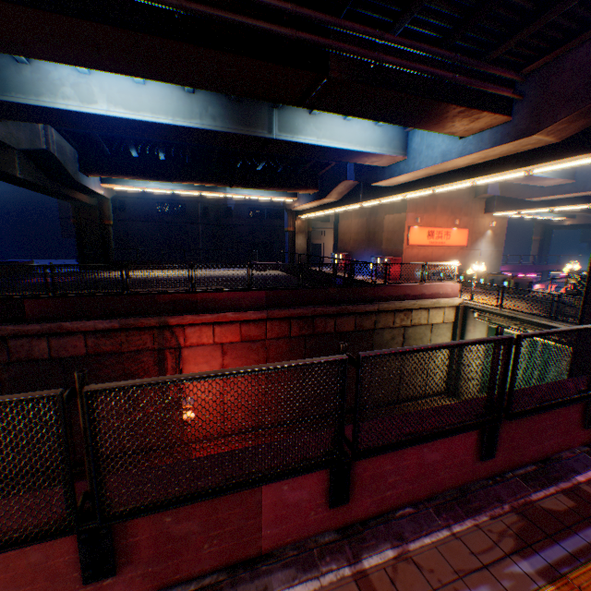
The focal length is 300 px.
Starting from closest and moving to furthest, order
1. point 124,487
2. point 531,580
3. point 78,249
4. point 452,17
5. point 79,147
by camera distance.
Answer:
point 124,487 → point 531,580 → point 452,17 → point 79,147 → point 78,249

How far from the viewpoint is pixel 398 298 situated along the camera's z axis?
651 inches

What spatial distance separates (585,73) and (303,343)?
13.5 metres

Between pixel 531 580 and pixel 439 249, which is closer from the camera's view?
pixel 531 580

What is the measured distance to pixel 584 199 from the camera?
821 inches

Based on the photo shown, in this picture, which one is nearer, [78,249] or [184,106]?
[184,106]

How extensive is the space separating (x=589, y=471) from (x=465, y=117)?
35.9ft

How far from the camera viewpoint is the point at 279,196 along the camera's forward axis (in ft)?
99.0

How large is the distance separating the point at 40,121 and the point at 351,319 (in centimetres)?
1577

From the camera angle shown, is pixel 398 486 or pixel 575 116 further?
pixel 575 116

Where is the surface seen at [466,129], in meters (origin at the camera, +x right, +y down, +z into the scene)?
(6.72, -6.50, 11.59)

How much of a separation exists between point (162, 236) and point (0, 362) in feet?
109

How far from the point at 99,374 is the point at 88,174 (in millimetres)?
16667

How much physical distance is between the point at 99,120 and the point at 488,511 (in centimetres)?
1584

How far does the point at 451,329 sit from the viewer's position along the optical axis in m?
18.0

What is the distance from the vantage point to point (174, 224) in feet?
136

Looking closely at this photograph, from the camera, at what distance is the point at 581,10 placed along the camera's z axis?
25.8 feet

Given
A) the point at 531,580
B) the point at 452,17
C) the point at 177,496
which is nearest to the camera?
the point at 177,496

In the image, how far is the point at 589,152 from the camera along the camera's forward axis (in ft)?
31.5

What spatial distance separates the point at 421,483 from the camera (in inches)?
151

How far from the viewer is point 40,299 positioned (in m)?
11.0

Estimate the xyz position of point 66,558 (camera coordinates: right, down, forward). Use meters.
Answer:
(-1.94, 2.22, 2.50)

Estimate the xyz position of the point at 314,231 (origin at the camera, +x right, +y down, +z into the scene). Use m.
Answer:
(3.16, -10.72, 49.34)
